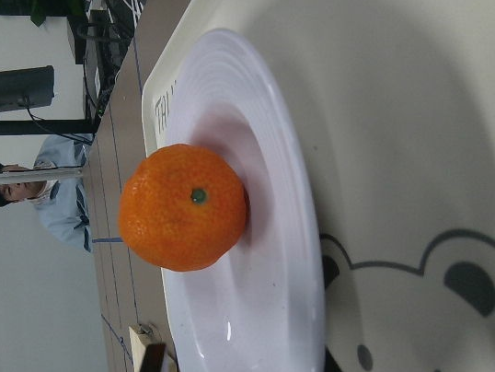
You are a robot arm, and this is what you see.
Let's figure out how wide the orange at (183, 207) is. 6.6 centimeters
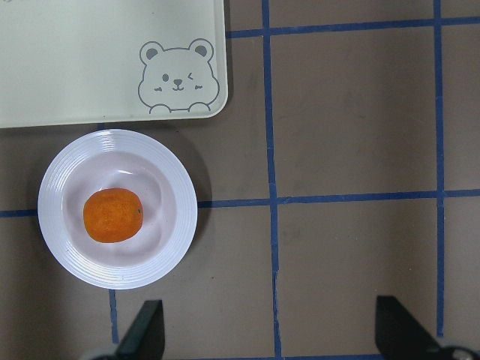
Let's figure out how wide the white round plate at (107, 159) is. 22.0 centimeters
